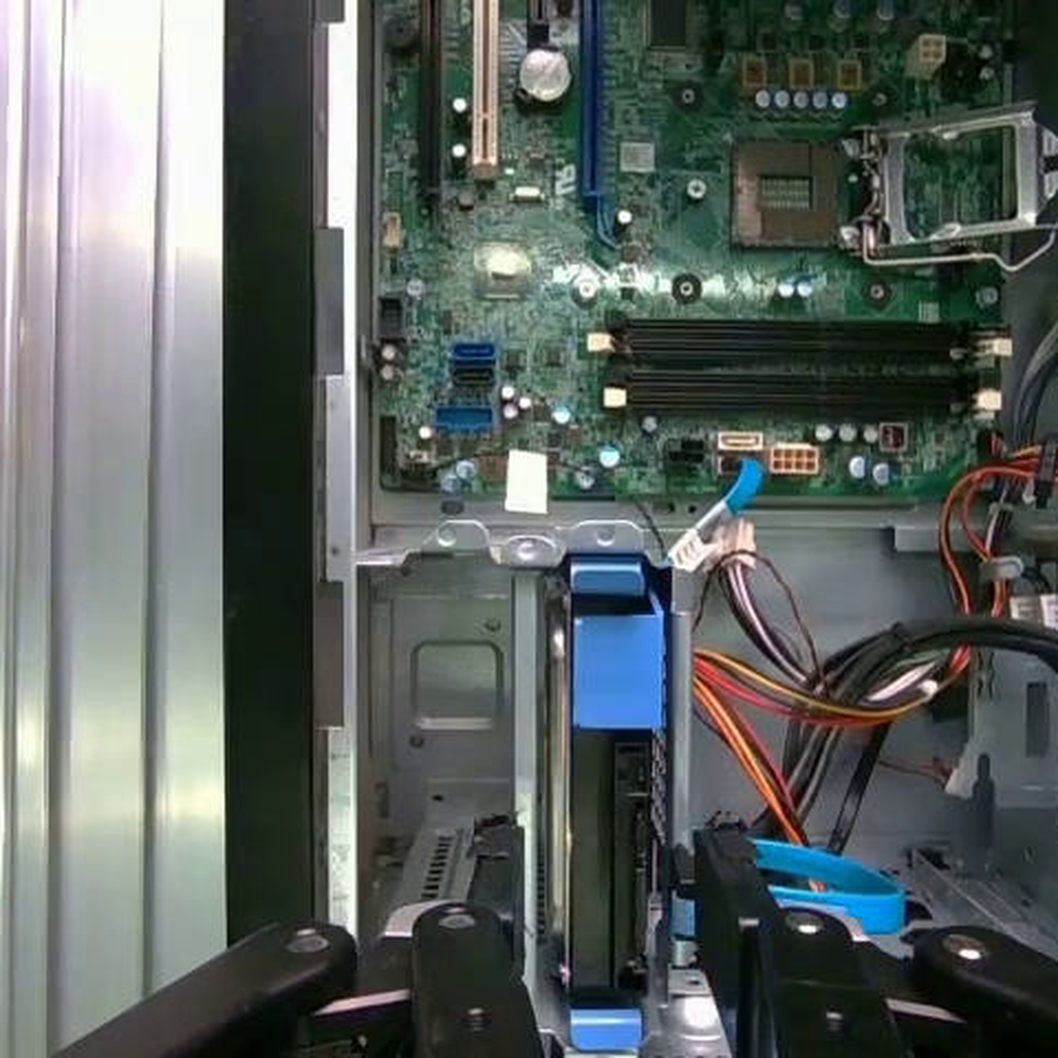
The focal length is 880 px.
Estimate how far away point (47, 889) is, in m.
0.35
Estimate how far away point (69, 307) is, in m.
0.35
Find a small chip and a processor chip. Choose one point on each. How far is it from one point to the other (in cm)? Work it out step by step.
Small chip: at (635, 155), depth: about 33.3 cm
Processor chip: at (787, 181), depth: about 33.4 cm
Difference in the image plane: about 5.9 cm
Depth difference = 33.4 - 33.3 = 0.1 cm
Straight-line distance = sqrt(difference in the image plane^2 + depth difference^2) = sqrt(5.9^2 + 0.1^2) = 5.9 cm
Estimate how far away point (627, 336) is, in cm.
32.6
